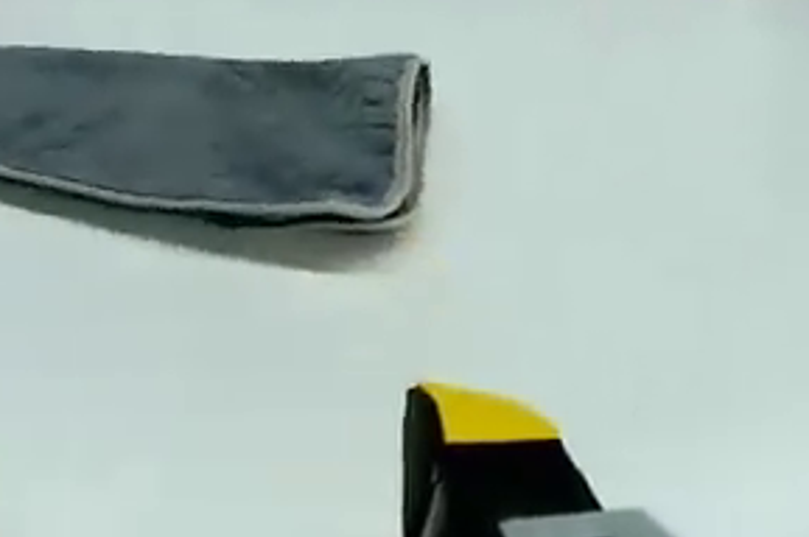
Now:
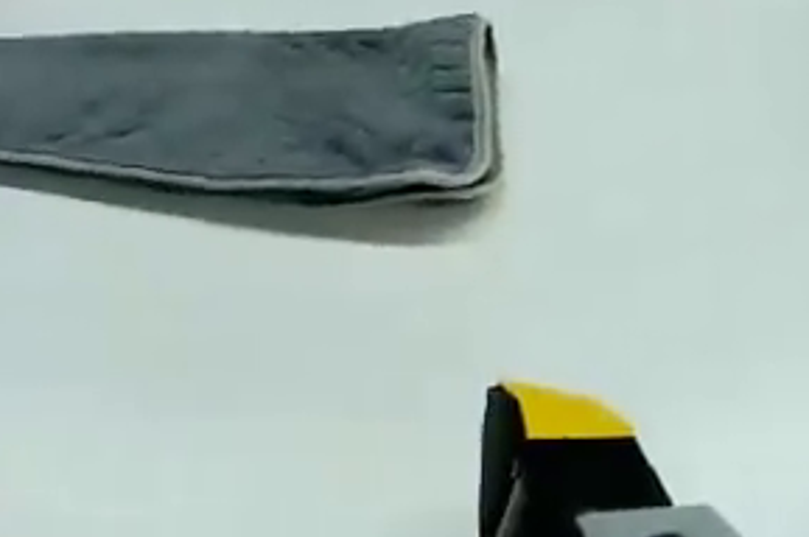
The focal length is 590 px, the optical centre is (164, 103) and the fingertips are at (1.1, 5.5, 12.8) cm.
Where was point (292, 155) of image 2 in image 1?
[217, 178]
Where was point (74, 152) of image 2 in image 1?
[14, 161]
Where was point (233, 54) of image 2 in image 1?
[177, 77]
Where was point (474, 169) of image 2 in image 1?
[388, 202]
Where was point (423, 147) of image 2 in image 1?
[345, 178]
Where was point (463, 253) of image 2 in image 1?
[375, 281]
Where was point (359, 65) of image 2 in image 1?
[295, 96]
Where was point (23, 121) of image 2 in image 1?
out of view
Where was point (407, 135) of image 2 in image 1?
[331, 167]
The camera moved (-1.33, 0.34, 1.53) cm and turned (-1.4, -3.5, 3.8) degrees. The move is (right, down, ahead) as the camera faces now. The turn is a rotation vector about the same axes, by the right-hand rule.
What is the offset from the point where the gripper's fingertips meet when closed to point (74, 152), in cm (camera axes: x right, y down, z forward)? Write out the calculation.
Same point in image 1: (14, 161)
Lens distortion: too large to triangulate
Depth ≈ 30.4 cm
Right of the camera = (x - centre x) × depth / focal length = (74 - 164) × 30.4 / 590 = -4.6 cm
Down from the camera = (y - centre y) × depth / focal length = (152 - 103) × 30.4 / 590 = 2.5 cm
Offset = (right, down, depth) - fingertips = (-4.6, 2.5, 30.4) - (1.1, 5.5, 12.8) = (-5.7, -3.0, 17.6) cm
Would closing now pinch that exact spot? no
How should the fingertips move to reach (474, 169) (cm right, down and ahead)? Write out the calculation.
Same point in image 1: (388, 202)
Lens distortion: too large to triangulate
Depth ≈ 21.2 cm
Right of the camera ≈ 12.4 cm
Down from the camera ≈ 2.6 cm
Offset = (right, down, depth) - fingertips = (12.4, 2.6, 21.2) - (1.1, 5.5, 12.8) = (11.3, -2.9, 8.4) cm
Would closing now pinch that exact spot? no
